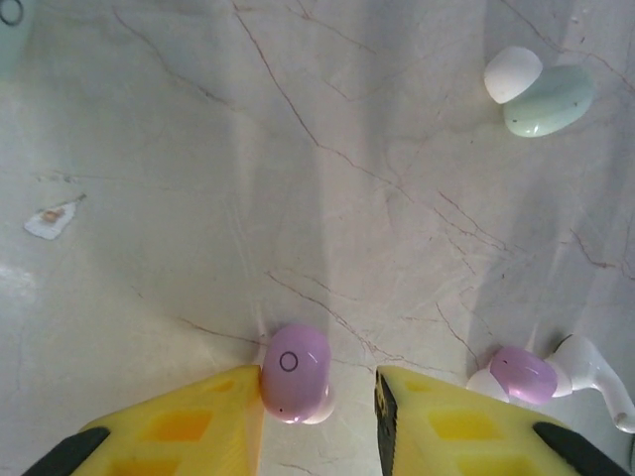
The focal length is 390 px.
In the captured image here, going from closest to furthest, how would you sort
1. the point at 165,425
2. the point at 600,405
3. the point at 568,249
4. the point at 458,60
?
1. the point at 165,425
2. the point at 458,60
3. the point at 568,249
4. the point at 600,405

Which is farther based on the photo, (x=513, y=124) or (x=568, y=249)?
(x=568, y=249)

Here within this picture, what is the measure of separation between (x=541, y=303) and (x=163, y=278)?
11.5cm

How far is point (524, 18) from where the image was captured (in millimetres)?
97

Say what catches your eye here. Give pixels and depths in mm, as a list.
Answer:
- tiny paper scrap (50, 220): 73 mm
- purple earbud (293, 370): 86 mm

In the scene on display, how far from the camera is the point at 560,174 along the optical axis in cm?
11.4

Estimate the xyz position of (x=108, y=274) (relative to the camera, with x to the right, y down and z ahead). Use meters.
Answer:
(-0.041, 0.007, 0.078)

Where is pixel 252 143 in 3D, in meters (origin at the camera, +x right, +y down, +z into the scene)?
(-0.013, -0.020, 0.082)

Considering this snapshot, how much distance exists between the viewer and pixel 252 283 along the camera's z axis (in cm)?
9.0

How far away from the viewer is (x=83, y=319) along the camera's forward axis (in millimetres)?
79

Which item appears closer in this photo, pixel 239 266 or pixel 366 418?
pixel 239 266

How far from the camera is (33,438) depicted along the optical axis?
3.20 inches

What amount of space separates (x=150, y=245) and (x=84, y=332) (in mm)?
23

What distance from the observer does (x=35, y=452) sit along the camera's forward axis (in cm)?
8.2

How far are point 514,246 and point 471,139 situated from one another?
3.7cm

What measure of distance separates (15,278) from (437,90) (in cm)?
9.9

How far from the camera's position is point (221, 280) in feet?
0.28

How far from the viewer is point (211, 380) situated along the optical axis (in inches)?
3.19
